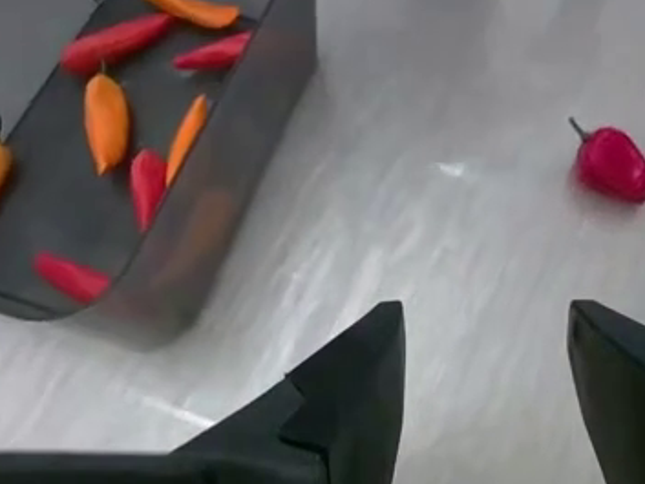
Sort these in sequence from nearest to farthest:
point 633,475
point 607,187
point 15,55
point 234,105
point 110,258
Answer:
point 633,475, point 234,105, point 607,187, point 110,258, point 15,55

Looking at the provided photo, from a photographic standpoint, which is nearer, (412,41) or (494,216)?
(494,216)

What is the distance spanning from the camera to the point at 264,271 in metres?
0.270

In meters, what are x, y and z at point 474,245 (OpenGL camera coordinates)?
(0.069, -0.002, -0.262)

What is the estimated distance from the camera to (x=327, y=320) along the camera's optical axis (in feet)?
0.847

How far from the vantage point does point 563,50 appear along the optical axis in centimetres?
29.8

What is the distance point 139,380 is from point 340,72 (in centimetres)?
17.4

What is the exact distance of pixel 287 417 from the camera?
0.067 m

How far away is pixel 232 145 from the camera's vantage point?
0.236m

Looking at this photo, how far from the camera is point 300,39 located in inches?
10.67

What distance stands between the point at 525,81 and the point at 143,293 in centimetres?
20.8

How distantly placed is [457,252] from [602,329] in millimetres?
178

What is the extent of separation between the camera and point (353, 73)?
0.307 meters

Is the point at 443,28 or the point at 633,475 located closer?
the point at 633,475

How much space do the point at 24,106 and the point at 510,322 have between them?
0.252 m

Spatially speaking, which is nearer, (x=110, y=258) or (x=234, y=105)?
(x=234, y=105)

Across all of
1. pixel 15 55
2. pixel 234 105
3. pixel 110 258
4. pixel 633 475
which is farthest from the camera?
pixel 15 55

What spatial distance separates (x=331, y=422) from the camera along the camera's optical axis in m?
0.065

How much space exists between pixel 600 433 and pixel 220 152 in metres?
0.173

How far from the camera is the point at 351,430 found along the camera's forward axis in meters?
0.068

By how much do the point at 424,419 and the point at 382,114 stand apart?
0.486 ft

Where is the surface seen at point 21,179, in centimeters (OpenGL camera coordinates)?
(-13.6, 2.9, -30.0)

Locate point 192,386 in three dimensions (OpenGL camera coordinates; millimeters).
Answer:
(-51, -59, -255)
